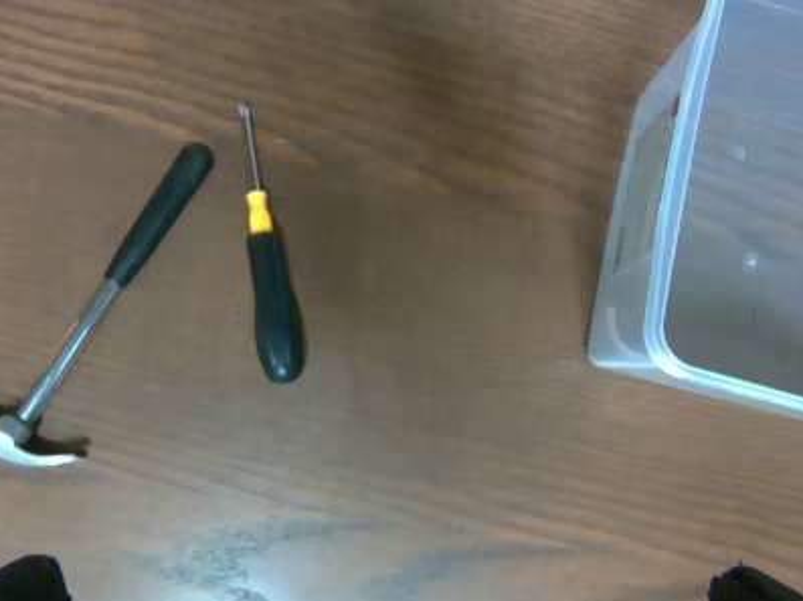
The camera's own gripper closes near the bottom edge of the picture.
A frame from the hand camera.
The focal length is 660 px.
Where along the depth axis is the black-and-yellow screwdriver near (265, 274), counting from the camera?
A) 637 mm B) 333 mm
B
The hammer near (73, 332) within 480 mm of the fingers' ends?
A) Yes B) No
A
In which direction and by how much should the end effector translate sideways to align with the black-and-yellow screwdriver near (265, 274)?
A) 63 mm to the right B) 63 mm to the left
B
